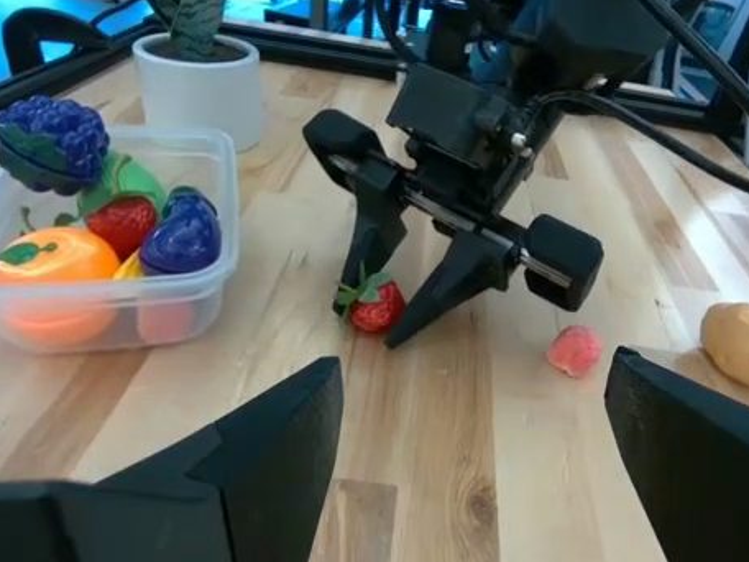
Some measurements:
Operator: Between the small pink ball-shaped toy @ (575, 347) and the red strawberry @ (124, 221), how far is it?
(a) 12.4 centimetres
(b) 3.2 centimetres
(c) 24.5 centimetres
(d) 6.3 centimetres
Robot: c
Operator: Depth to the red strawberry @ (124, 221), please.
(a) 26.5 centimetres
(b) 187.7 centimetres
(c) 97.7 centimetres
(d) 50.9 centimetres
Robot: a
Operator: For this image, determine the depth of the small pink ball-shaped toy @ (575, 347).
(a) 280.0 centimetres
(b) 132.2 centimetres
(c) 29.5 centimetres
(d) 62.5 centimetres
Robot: c
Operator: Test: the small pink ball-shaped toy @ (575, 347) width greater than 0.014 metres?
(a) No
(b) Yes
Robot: b
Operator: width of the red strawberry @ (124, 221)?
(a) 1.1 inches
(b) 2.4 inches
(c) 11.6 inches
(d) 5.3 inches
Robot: a
